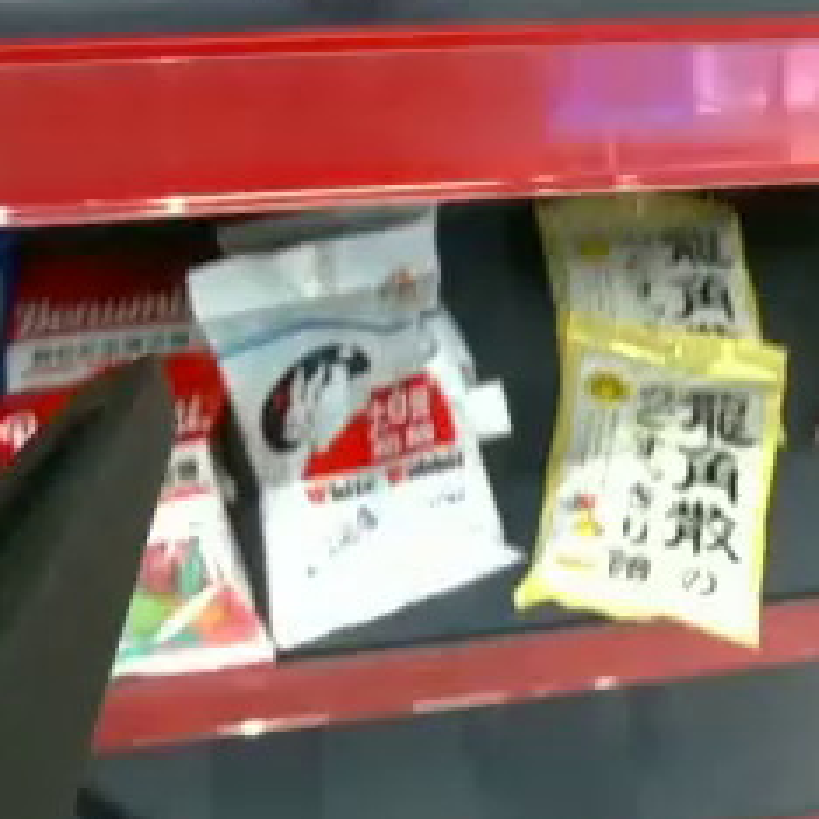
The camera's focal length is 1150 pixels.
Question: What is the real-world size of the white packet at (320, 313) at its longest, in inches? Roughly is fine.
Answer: 8

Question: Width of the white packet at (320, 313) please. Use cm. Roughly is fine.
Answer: 12

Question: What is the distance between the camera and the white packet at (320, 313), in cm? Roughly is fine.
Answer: 65

